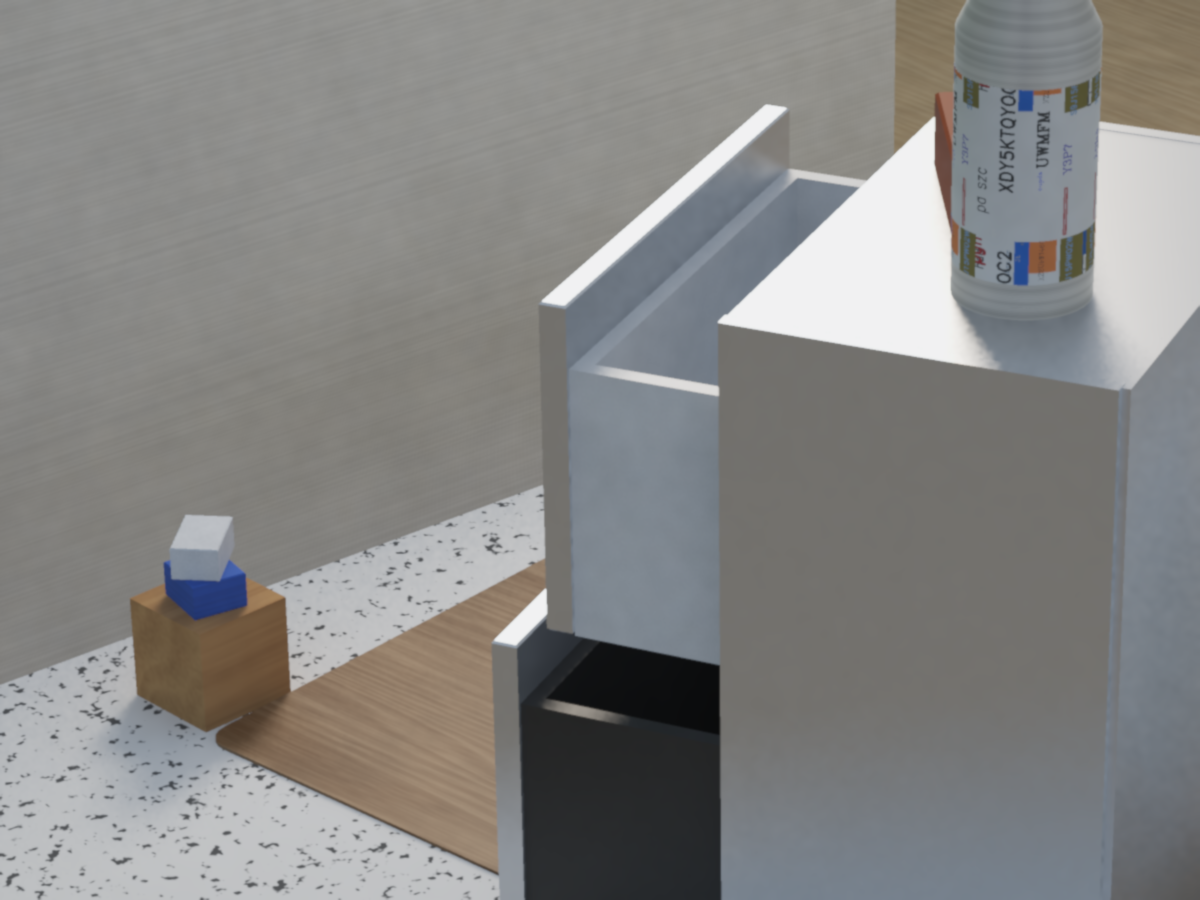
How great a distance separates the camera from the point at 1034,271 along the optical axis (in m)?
1.690

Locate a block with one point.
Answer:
(208,592)

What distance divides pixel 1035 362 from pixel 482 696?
524 mm

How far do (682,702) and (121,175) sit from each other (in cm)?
50.2

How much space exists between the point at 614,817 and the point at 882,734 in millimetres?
148

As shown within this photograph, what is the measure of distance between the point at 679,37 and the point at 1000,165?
86.8 centimetres

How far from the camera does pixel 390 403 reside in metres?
2.477

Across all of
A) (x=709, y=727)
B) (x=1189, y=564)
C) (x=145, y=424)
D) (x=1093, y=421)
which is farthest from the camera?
(x=145, y=424)

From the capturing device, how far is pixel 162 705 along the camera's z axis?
2108 mm

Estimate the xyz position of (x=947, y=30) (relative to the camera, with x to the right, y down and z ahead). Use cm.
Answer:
(39.2, -47.3, 487.5)

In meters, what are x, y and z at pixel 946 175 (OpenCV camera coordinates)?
(0.143, -0.113, 1.787)

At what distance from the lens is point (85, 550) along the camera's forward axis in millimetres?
2372

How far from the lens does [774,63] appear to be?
2.581m

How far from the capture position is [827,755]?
1764 millimetres

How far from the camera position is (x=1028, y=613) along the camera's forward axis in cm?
169.6

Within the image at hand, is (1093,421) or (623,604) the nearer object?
(1093,421)

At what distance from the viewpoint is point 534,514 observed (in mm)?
2292
